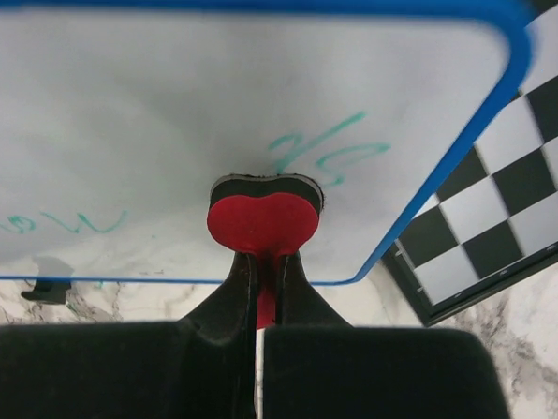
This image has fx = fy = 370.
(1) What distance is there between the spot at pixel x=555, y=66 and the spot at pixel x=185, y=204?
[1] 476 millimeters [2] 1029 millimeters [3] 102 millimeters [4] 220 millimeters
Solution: 4
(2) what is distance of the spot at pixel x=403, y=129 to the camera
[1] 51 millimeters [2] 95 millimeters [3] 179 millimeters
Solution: 2
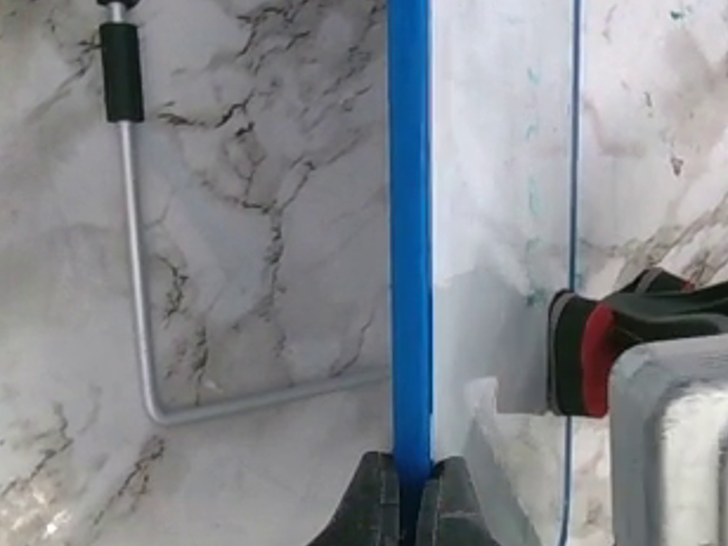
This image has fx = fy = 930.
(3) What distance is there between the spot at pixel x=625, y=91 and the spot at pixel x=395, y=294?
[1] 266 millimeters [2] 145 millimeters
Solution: 1
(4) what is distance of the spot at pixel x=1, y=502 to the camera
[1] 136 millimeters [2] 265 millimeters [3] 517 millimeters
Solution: 2
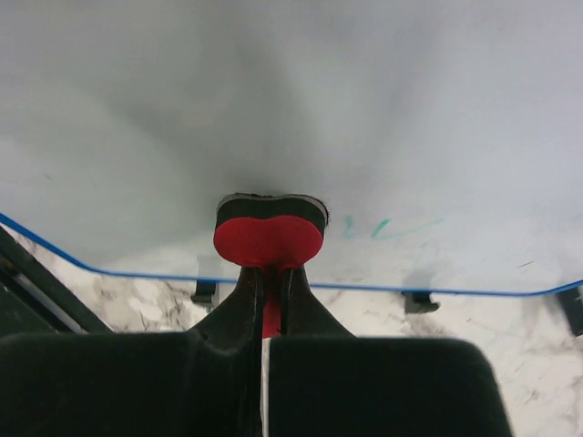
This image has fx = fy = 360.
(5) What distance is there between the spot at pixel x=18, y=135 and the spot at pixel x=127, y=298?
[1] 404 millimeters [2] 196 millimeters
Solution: 2
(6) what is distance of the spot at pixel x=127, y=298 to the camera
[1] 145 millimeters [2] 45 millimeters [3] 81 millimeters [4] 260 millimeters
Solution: 4
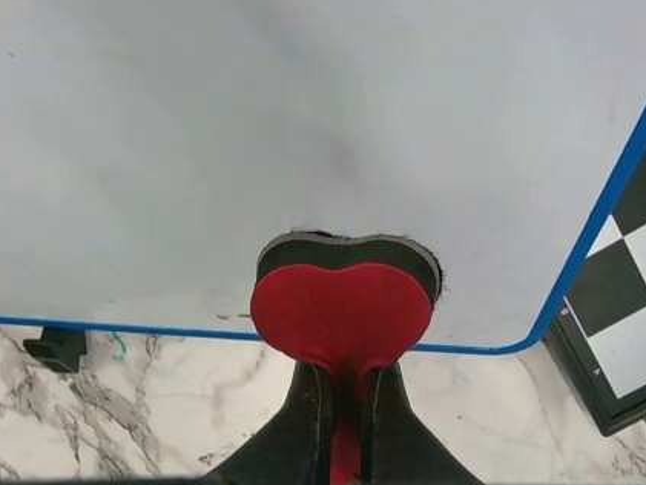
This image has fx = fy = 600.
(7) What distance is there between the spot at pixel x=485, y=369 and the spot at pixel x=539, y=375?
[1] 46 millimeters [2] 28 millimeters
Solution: 2
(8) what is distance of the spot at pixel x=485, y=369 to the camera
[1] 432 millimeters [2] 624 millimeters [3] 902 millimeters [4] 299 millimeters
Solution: 4
